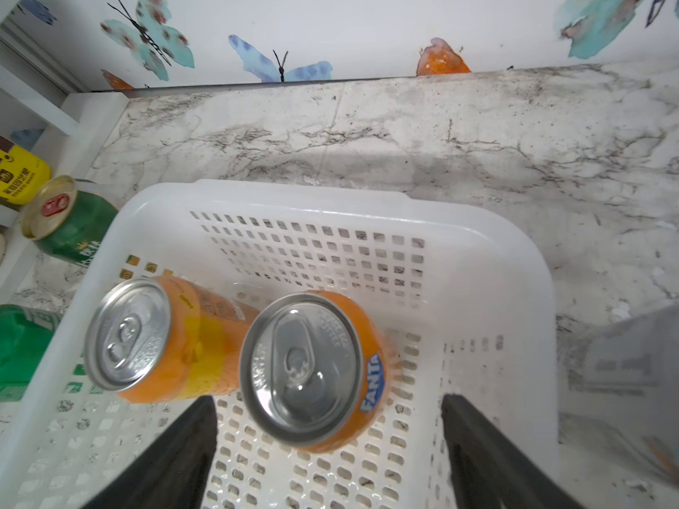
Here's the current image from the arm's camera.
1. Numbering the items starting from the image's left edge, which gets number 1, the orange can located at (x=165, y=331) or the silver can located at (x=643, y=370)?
the orange can
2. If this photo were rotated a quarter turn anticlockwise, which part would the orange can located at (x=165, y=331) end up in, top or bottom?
bottom
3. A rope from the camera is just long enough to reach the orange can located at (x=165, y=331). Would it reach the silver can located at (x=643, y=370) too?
yes
